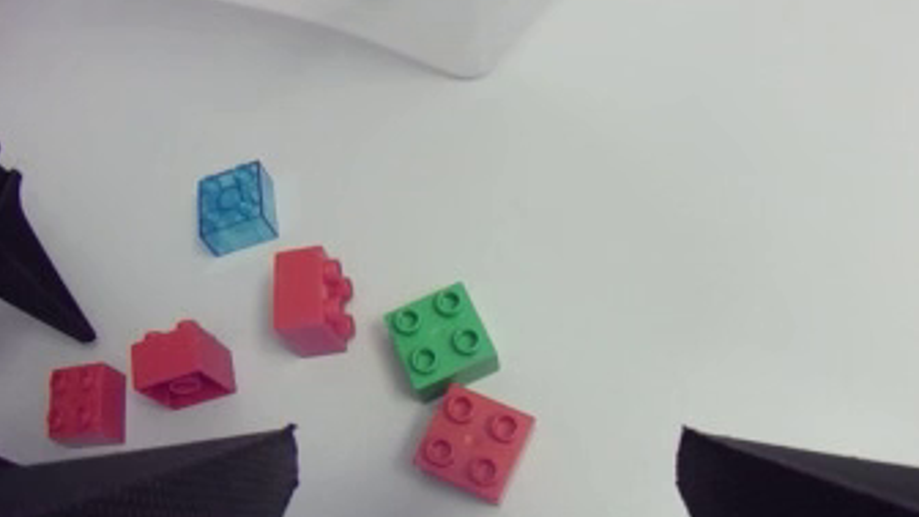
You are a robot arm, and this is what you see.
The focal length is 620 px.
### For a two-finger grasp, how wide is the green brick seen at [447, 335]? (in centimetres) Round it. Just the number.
3

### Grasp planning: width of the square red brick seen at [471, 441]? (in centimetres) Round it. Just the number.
3

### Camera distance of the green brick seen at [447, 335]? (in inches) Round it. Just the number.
9

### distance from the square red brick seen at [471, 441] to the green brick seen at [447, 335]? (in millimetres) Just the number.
39

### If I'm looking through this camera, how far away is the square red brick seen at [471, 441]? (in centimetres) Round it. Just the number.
20

